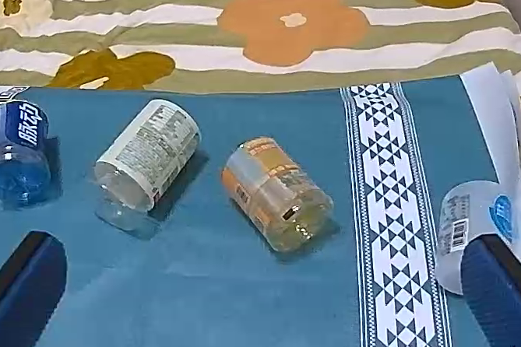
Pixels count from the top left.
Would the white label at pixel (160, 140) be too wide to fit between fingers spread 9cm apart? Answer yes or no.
no
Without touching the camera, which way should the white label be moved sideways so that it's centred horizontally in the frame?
right
